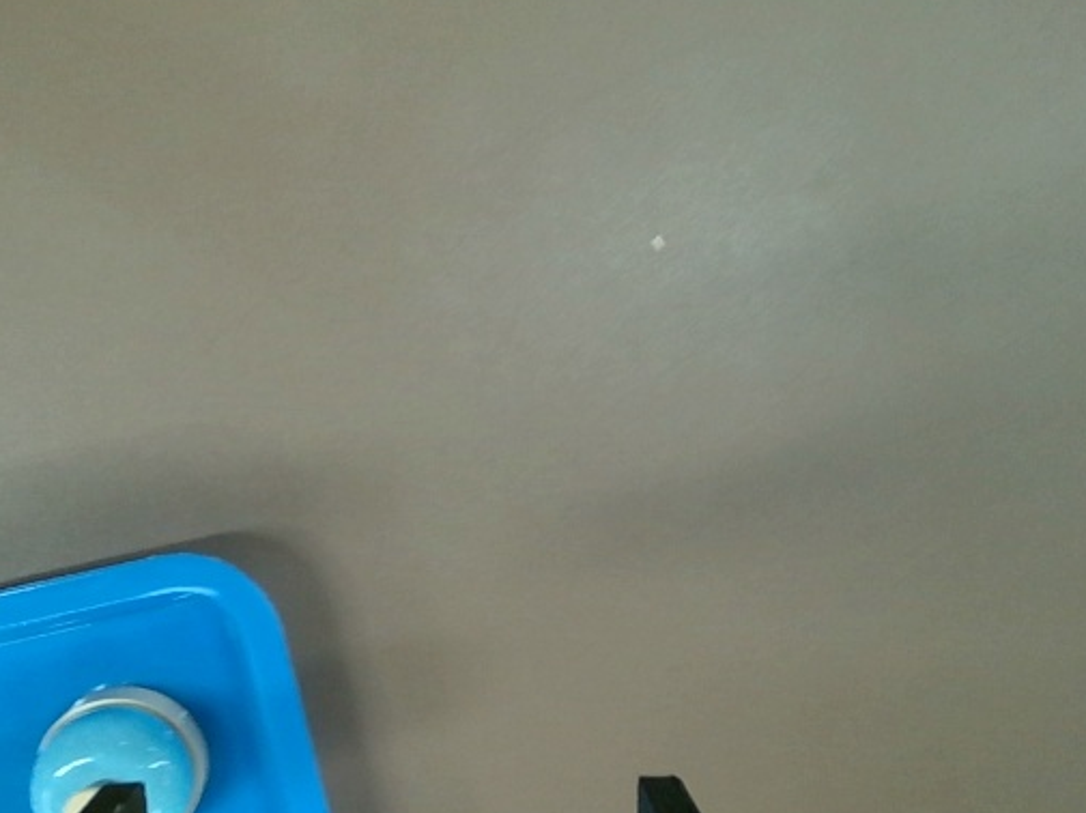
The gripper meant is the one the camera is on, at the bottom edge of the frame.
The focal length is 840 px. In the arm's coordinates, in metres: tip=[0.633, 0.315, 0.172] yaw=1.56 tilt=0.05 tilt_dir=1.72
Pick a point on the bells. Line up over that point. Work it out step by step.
Bells: pixel (117, 762)
Where the gripper would land: (396, 592)
Gap right in the image ≈ -0.101 m
Gap up in the image ≈ -0.052 m
Image right, in the arm's axes = (cos(yaw), sin(yaw)) = (cos(1.56), sin(1.56)) = (0.011, 1.000)
Image up, in the arm's axes = (-sin(yaw), cos(yaw)) = (-1.000, 0.011)
Move = gap right * image right + gap up * image up = -0.101 * (0.011, 1.000) + (-0.052) * (-1.000, 0.011) = (0.051, -0.102) m
New position = tip + move = (0.633, 0.315) + (0.051, -0.102) = (0.684, 0.213) m
Length of the move = sqrt(0.051^2 + (-0.102)^2) = 0.114 m
Lined up before moving (within 0.02 m)? 0.114 >= 0.02, so no
